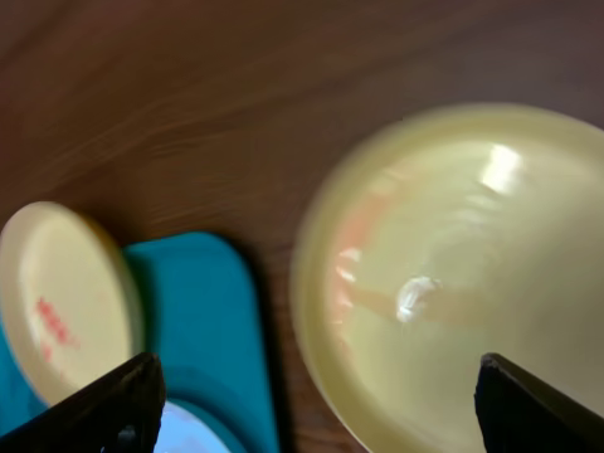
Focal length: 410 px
Looking down the gripper's axis, the fingertips are behind the mid-frame yellow plate near (x=505, y=238) by 0.100 meters.
The arm's lateral step to align the jaws with the mid-frame yellow plate near (x=505, y=238) is 0.087 meters to the right.
